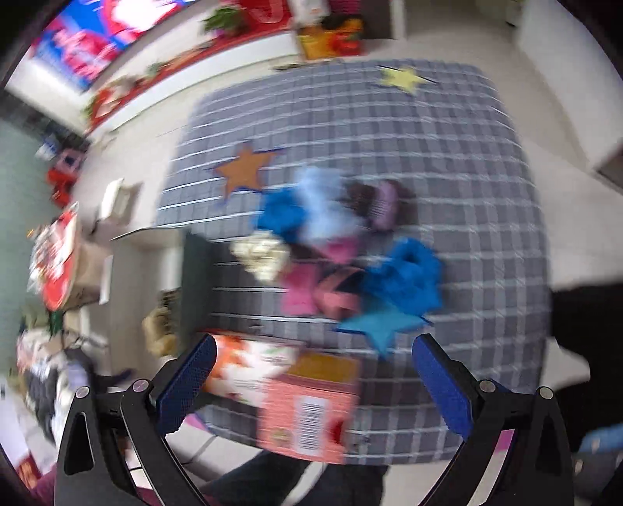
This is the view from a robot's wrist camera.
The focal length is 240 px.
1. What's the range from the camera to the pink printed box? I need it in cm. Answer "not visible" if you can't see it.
16.8
